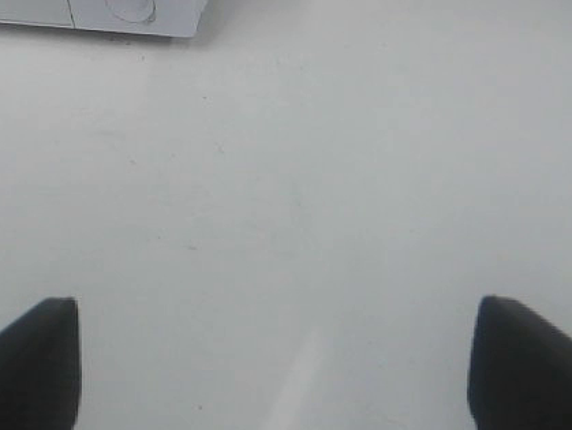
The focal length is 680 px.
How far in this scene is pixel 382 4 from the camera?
0.571 metres

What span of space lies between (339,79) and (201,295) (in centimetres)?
20.7

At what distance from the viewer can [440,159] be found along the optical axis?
470mm

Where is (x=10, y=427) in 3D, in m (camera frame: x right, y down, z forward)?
(-0.036, 0.028, 0.092)

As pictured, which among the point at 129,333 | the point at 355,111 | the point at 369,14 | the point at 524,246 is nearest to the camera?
the point at 129,333

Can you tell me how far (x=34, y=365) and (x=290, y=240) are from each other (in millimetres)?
330

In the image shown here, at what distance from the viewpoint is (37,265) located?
41.1 cm

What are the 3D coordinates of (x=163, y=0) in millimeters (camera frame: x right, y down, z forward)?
(-89, -155, 484)

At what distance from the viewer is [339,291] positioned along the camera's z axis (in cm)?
40.7

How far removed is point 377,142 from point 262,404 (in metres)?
0.201

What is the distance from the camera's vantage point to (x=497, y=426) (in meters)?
0.113

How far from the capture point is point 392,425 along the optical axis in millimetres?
363

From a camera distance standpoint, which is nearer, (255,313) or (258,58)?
(255,313)

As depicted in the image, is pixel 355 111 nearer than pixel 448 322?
No

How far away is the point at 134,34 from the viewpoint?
536 mm

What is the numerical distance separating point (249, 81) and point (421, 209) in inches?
6.50

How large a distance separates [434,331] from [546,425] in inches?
11.94

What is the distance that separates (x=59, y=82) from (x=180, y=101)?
9.3 cm

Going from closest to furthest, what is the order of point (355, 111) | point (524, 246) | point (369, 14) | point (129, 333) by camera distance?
point (129, 333)
point (524, 246)
point (355, 111)
point (369, 14)

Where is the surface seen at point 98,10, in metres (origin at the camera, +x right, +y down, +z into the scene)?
(-0.138, -0.152, 0.496)

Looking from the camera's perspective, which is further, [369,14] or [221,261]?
[369,14]

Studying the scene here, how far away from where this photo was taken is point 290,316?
396 mm

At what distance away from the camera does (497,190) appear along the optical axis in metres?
0.456
